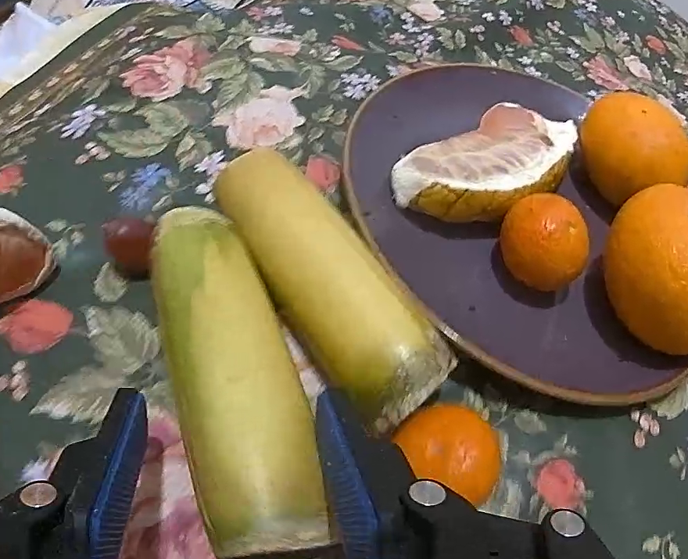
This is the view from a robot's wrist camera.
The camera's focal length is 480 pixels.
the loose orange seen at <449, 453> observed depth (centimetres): 12.4
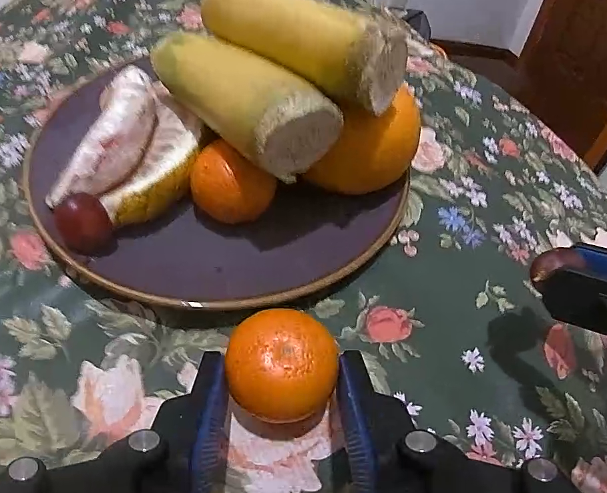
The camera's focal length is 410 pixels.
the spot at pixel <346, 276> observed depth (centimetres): 16.9
